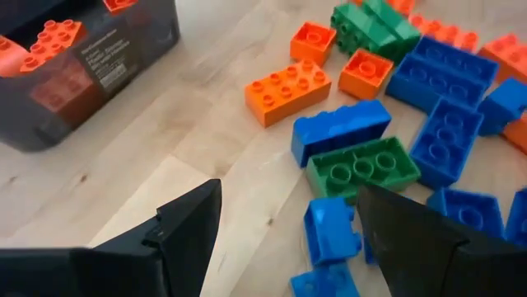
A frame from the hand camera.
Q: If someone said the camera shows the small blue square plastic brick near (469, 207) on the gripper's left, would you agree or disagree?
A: Disagree.
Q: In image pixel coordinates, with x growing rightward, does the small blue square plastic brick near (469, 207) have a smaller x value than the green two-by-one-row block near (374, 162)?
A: No.
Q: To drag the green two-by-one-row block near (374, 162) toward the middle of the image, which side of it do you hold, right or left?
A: Left.
